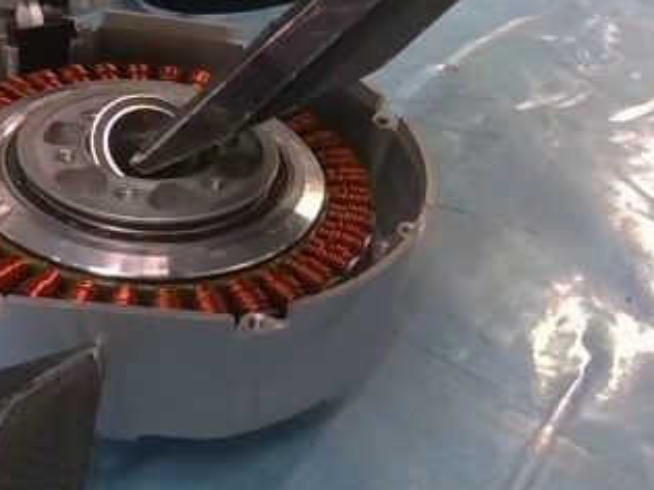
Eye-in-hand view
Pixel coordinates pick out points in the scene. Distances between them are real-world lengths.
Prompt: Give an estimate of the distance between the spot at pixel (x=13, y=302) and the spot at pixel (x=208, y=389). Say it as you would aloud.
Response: three centimetres

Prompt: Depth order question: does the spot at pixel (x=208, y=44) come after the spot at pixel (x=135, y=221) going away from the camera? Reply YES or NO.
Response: YES

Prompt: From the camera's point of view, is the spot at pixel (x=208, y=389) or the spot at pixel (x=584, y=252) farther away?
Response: the spot at pixel (x=584, y=252)

